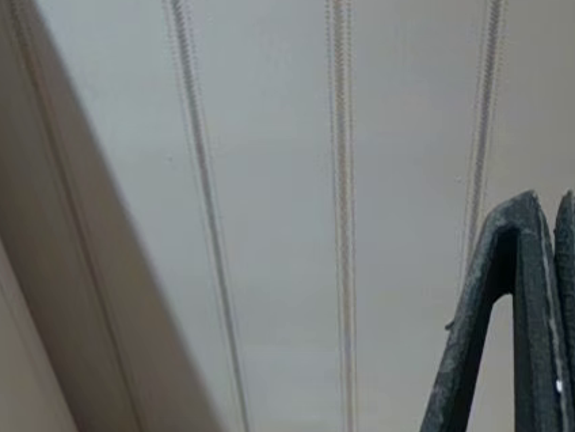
As for point <166, 256> and point <501, 65>, the farther away is point <166, 256>.
Point <552, 11> lies at roughly 73.5 cm from the camera.
Of the two, point <166, 16> and point <133, 218>, the farther is point <133, 218>.
A straight line from point <251, 160> to point <282, 193> would be 5.1 cm long.
Point <282, 193> is at a depth of 92.3 cm.
The direct distance between point <501, 65> and point <166, 16> works out to 29.5 cm.
The camera's distance to point <251, 160> comes out to 89.6 cm.
